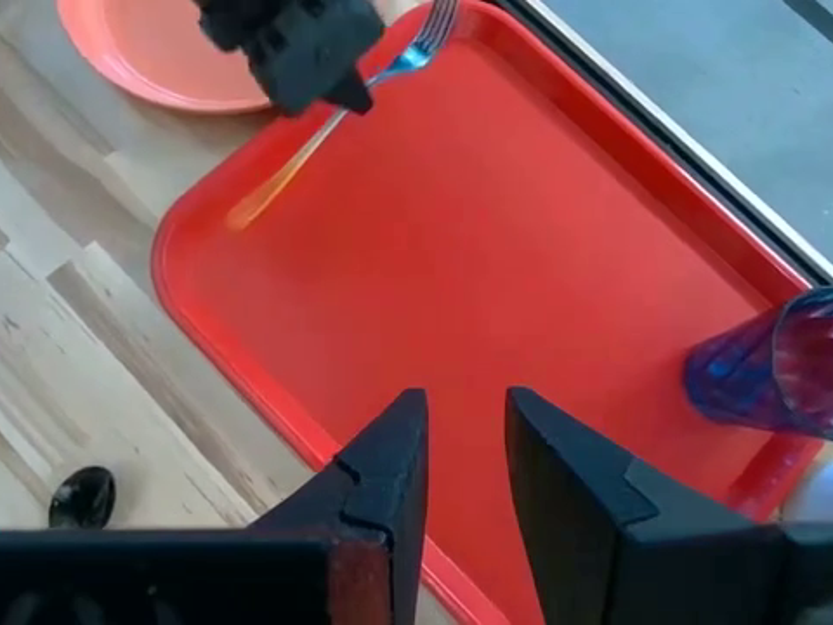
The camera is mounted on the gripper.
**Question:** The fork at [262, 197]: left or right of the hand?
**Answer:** Left!

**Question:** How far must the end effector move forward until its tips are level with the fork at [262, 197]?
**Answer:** 0.340 m ahead.

